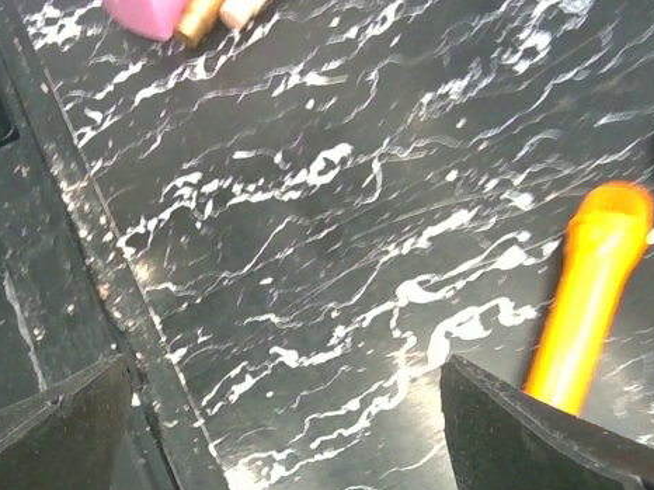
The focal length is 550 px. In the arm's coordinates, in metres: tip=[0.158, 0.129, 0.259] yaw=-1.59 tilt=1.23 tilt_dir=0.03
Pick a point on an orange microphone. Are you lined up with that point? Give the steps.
Orange microphone: pixel (611, 225)
Spot straight below the gripper: (337, 452)
Offset right in the picture ≈ 0.181 m
Offset up in the picture ≈ 0.133 m
Picture right, in the arm's axes = (cos(yaw), sin(yaw)) = (cos(-1.59), sin(-1.59)) = (-0.019, -1.000)
Picture up, in the arm's axes = (-sin(yaw), cos(yaw)) = (1.000, -0.019)
Move = offset right · picture right + offset up · picture up = 0.181 · (-0.019, -1.000) + 0.133 · (1.000, -0.019) = (0.130, -0.184) m
Goal = tip + move = (0.158, 0.129) + (0.130, -0.184) = (0.288, -0.055) m
Distance to move = √(0.130² + (-0.184)²) = 0.225 m
Lined up (within 0.02 m)? 0.225 ≥ 0.02, so no
